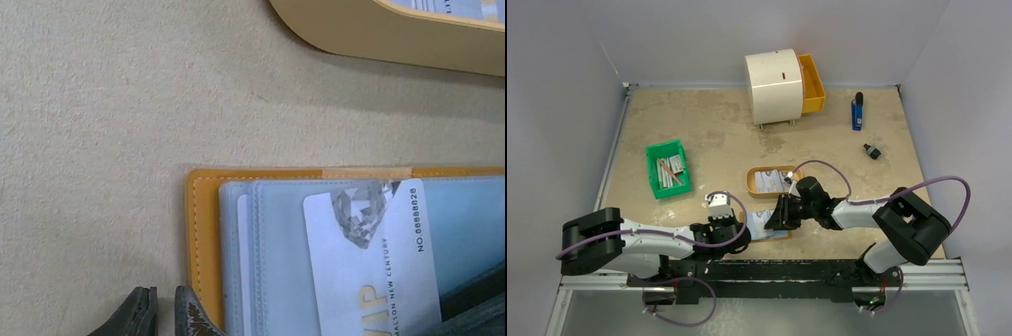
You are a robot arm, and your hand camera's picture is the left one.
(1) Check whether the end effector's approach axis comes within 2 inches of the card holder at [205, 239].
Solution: yes
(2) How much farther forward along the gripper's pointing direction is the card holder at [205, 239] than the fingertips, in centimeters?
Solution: 1.8 centimeters
